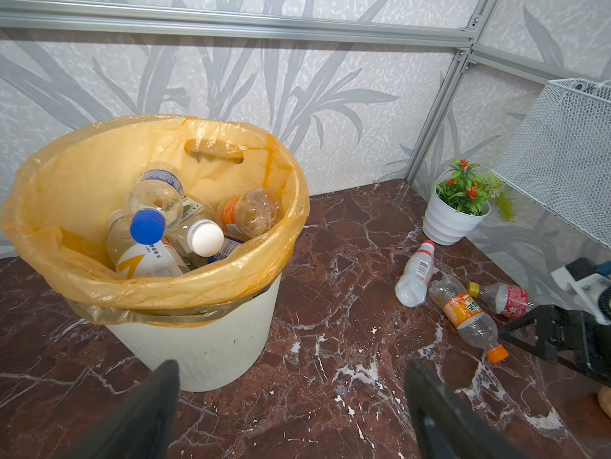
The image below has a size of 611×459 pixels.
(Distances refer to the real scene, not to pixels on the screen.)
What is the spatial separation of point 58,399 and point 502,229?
97.5 cm

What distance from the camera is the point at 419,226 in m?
0.74

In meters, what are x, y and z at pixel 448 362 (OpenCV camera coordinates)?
(0.260, 0.228, 0.489)

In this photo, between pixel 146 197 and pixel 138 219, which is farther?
pixel 146 197

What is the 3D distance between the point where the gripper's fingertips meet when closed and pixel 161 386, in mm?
44

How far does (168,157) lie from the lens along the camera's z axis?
0.36 metres

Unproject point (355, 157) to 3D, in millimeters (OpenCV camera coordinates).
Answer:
(149, -203, 788)

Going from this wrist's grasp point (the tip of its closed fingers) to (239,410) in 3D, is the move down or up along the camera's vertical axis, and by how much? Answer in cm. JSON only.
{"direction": "down", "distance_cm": 20.5}

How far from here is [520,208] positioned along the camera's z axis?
26.05 inches

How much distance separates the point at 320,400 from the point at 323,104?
0.58 meters

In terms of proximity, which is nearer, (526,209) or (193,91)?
(193,91)

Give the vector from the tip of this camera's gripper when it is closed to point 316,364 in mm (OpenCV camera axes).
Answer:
(23, 168, 352)

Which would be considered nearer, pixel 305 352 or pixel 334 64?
pixel 305 352

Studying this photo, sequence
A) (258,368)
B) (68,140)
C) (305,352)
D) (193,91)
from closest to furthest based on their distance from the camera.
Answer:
(68,140), (258,368), (305,352), (193,91)

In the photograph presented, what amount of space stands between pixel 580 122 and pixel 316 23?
1.611ft

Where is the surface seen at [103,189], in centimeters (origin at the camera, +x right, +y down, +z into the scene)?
(-25.9, -4.8, 31.4)

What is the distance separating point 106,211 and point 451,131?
0.86m

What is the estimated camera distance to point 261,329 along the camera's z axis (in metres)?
0.35

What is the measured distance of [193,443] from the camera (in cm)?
34.9

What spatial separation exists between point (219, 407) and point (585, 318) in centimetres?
51.1

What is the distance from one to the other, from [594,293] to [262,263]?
0.47 m

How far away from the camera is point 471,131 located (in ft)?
2.40

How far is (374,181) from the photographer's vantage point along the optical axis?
875 mm

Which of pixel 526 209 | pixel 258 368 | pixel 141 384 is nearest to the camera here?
pixel 141 384

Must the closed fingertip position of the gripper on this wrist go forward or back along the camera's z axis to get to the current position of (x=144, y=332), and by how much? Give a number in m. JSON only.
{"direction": "forward", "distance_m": 0.129}

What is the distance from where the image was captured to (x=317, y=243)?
64.0cm

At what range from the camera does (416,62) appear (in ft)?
2.19
